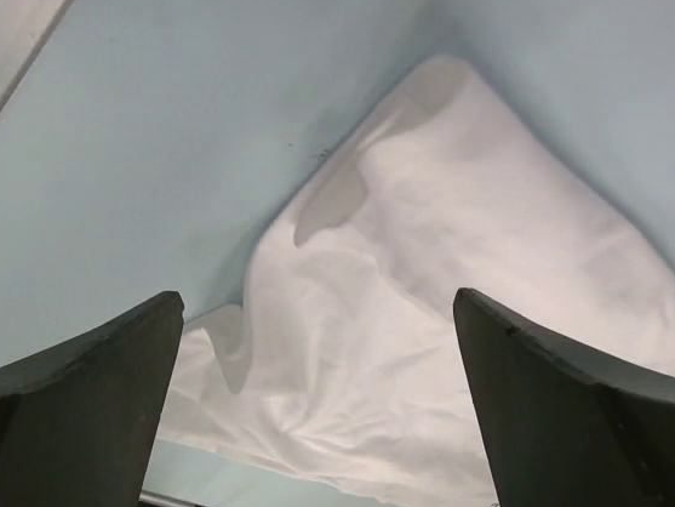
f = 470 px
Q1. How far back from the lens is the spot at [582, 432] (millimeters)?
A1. It's roughly 80 millimeters from the lens.

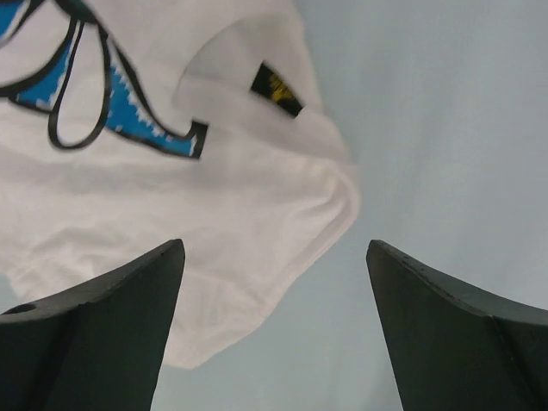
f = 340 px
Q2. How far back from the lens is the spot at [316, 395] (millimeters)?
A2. It's roughly 352 millimeters from the lens.

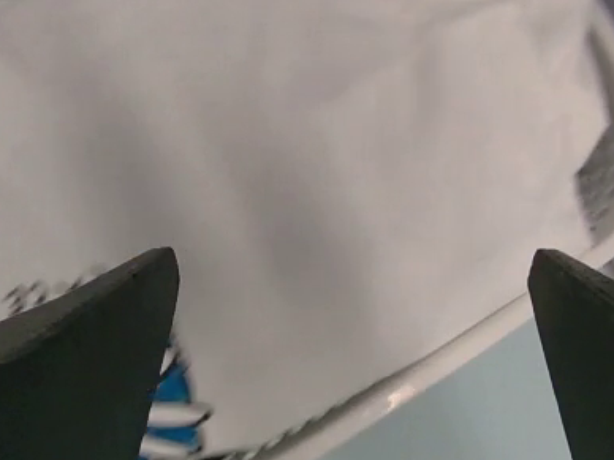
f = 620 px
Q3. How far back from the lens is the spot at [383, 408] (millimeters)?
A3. It's roughly 267 millimeters from the lens.

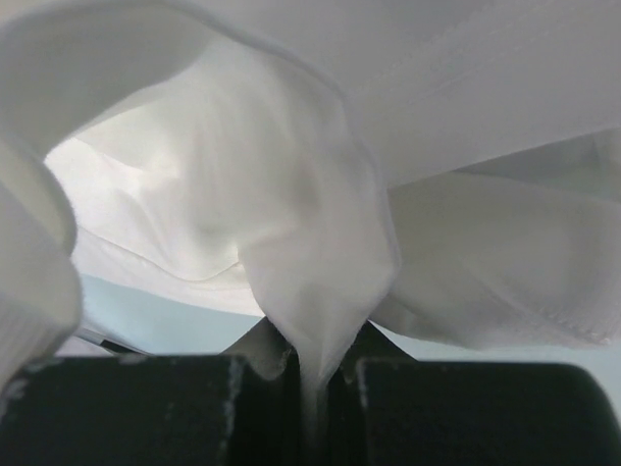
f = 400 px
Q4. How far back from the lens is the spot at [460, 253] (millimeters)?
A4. It's roughly 104 millimeters from the lens.

